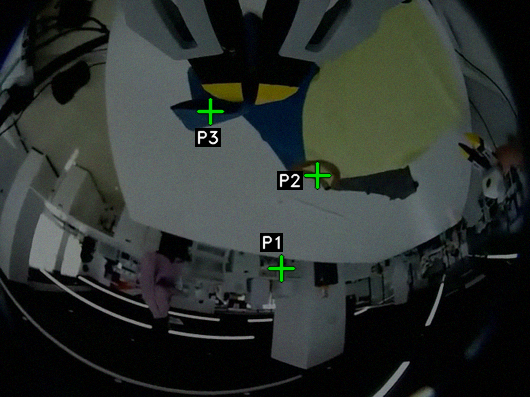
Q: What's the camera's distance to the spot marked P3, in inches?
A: The scene depth at the spot marked P3 is 4 inches.
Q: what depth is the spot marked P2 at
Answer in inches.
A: The scene depth at the spot marked P2 is 15 inches.
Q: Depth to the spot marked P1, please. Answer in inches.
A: The scene depth at the spot marked P1 is 106 inches.
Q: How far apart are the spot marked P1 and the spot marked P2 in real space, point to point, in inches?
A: A string stretched from the spot marked P1 to the spot marked P2 would measure 108 inches.
